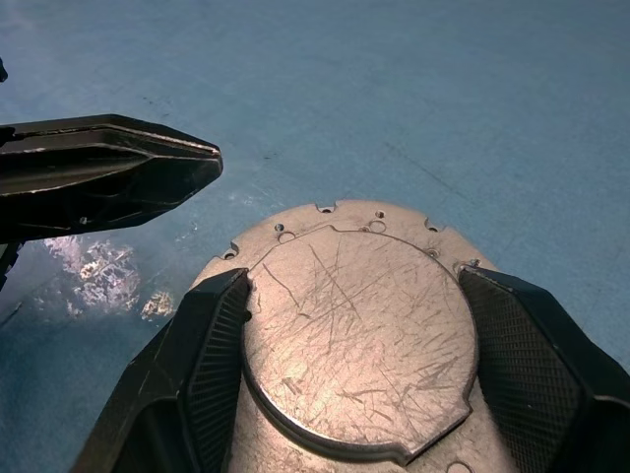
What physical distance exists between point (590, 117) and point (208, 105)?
21.7 centimetres

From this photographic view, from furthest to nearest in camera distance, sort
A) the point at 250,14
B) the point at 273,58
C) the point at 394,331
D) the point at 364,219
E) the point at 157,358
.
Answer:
the point at 250,14 > the point at 273,58 > the point at 364,219 > the point at 394,331 > the point at 157,358

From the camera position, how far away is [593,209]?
171mm

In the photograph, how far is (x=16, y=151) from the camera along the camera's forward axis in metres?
0.094

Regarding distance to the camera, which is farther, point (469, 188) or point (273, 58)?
point (273, 58)

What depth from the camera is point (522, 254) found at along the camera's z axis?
0.520 ft

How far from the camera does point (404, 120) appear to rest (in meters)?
0.218

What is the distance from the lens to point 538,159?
193 mm

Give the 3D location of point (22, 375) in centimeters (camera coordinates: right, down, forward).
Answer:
(-10.3, 5.0, 13.8)

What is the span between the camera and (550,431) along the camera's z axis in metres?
0.065

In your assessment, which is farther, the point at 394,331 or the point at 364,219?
the point at 364,219

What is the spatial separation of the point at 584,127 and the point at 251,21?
24.1cm

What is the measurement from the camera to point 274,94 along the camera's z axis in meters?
0.240

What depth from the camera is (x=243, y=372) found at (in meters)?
0.087

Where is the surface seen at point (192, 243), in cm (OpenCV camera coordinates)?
(-5.1, 0.3, 17.0)

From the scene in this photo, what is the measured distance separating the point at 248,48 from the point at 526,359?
0.888 feet

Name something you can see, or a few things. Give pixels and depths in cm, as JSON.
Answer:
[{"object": "closed motor housing", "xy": [359, 335], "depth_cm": 8.8}]

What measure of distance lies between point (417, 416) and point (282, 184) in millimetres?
134
